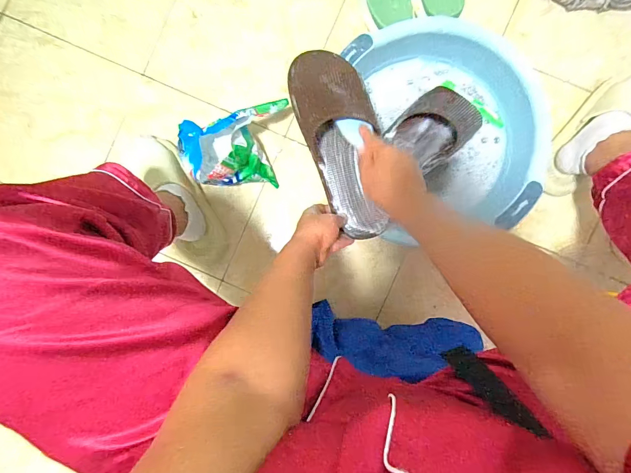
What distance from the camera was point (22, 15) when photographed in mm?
698

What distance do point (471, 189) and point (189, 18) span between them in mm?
633

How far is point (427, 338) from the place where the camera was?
0.545 meters

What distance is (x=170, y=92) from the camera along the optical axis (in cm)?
72.0

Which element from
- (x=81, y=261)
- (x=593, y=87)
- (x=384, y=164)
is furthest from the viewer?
(x=593, y=87)

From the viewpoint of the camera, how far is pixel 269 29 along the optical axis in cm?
69.9

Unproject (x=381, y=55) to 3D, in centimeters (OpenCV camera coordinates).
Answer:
(11.6, -31.7, 62.5)

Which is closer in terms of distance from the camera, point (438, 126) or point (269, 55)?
point (438, 126)

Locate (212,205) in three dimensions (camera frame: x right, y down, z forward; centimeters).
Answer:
(-20.0, -6.0, 69.8)

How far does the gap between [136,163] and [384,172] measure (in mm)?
506

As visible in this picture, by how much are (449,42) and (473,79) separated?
7.8cm

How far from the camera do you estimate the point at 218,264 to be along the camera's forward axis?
70.4 cm

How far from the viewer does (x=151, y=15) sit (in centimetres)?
69.1

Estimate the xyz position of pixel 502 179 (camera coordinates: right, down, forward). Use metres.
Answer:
(0.333, -0.102, 0.636)

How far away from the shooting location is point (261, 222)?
722 mm

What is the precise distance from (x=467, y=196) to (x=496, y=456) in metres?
0.513

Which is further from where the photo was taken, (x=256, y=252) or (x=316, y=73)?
(x=256, y=252)

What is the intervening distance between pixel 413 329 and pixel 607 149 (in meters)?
0.434

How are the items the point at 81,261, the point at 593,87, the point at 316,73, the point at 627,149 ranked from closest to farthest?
the point at 81,261, the point at 316,73, the point at 627,149, the point at 593,87

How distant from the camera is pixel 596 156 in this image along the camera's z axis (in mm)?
596

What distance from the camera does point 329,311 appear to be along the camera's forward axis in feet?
2.067

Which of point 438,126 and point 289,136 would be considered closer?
point 438,126

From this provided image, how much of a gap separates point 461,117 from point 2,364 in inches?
24.83
